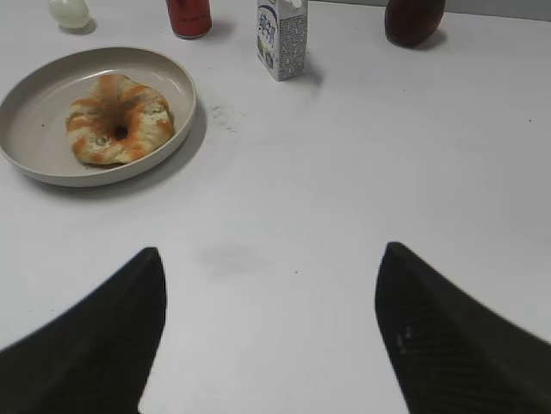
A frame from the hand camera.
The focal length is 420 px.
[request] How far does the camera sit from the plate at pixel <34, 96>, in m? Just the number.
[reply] 0.479
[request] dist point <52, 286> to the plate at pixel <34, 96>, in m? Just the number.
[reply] 0.238
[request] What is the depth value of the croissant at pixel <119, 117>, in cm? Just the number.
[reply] 45.1
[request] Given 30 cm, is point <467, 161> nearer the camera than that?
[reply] no
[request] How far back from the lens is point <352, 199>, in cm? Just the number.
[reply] 39.5
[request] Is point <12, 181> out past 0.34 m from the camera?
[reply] yes
